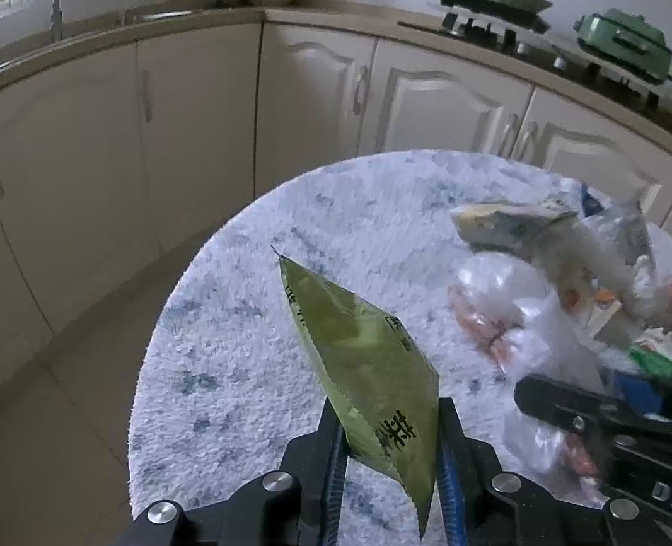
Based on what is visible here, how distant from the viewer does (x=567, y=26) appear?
1.008 metres

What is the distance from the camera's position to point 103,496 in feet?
2.144

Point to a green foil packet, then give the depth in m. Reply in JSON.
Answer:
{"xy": [368, 365], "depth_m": 0.098}

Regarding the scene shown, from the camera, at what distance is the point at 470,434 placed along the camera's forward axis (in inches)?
6.98

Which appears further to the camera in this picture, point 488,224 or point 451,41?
point 451,41

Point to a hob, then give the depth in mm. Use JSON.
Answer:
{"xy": [532, 54], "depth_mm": 835}

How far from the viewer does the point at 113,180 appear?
90.3 cm

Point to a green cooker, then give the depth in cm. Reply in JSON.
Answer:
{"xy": [626, 38], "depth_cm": 60.8}

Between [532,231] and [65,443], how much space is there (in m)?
1.014

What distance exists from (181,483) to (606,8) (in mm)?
1552

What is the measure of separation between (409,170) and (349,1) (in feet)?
4.921

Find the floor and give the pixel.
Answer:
(40, 403)

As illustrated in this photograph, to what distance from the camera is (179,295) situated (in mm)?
229

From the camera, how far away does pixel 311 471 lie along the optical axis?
0.080 m

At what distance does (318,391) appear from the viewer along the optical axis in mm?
190

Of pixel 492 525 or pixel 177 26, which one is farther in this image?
pixel 177 26

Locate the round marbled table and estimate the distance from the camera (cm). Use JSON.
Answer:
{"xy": [236, 359], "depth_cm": 20.0}

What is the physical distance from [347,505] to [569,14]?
4.947ft

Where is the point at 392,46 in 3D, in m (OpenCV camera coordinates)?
(0.126, -0.577, 0.891)

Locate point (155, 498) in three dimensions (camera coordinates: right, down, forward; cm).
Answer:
(-8.1, 9.4, 14.0)

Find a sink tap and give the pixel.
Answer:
[57,12]

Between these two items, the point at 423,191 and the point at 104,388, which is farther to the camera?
the point at 104,388

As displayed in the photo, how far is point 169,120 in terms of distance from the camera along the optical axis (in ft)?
3.195
